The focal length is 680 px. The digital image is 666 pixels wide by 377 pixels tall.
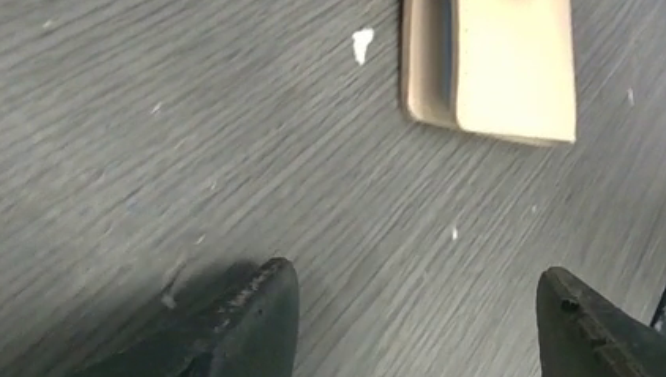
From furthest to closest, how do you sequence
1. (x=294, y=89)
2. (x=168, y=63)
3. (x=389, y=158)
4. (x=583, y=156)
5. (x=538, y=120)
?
(x=583, y=156) > (x=538, y=120) > (x=389, y=158) > (x=294, y=89) > (x=168, y=63)

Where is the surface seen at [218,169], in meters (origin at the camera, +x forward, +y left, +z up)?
(0.145, 0.023, 0.004)

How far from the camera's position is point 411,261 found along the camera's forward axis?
7.35 inches

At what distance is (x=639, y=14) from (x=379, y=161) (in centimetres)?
21.5

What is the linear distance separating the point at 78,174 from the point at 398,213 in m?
0.086

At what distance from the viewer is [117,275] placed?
12.9 cm

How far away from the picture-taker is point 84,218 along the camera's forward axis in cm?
12.5

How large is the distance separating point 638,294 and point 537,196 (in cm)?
10.3

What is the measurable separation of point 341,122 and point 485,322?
84mm

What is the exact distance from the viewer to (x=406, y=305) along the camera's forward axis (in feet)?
0.604

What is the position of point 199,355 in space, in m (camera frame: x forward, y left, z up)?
(0.095, 0.017, -0.023)

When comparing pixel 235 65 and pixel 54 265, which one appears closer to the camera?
pixel 54 265

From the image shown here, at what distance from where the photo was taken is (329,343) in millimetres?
164

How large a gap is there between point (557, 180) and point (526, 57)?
0.066 metres

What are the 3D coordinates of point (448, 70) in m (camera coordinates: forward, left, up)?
(0.183, -0.032, 0.032)

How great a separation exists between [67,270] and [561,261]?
18.2 cm

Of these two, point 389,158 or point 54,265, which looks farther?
point 389,158

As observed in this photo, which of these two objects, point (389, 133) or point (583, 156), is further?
point (583, 156)

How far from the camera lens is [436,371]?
0.191 m

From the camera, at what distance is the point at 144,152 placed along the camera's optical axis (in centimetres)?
13.4

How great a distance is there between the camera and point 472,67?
18.3 centimetres

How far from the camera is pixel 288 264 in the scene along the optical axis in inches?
5.80

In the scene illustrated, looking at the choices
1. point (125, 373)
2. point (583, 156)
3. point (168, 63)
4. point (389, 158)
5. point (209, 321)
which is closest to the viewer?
point (125, 373)
